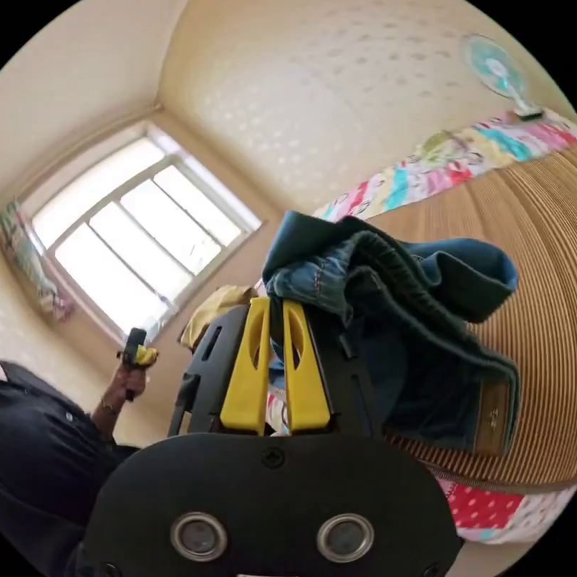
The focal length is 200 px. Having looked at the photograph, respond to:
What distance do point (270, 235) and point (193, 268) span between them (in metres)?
0.902

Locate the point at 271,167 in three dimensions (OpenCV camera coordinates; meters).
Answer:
(-0.160, -1.285, 1.932)

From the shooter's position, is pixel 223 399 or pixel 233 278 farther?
pixel 233 278

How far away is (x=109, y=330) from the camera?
1336 millimetres

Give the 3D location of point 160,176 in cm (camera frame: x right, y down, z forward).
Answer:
(-151.5, -139.4, 194.5)

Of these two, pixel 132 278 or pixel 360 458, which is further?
pixel 132 278

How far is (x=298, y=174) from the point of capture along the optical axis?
1850mm

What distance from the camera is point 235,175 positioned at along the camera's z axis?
216.2 cm

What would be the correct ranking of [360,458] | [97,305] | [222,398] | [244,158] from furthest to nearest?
[244,158] → [97,305] → [222,398] → [360,458]

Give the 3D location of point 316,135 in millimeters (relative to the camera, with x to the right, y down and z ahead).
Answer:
(258, -1302, 1449)

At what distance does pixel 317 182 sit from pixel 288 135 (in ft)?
1.701

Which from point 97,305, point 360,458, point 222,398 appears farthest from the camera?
point 97,305

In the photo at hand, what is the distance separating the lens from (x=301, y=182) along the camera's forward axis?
1.911 meters

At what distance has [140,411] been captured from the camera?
120.0cm

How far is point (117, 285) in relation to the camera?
4.942ft

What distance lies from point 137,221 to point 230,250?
108.9 centimetres

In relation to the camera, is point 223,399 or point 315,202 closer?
point 223,399

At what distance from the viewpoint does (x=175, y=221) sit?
1.947 meters

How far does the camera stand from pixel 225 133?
5.917 ft

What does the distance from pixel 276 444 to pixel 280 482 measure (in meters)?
0.010

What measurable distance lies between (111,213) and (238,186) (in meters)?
1.469

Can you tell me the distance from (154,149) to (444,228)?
10.084 feet

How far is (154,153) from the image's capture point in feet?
6.260
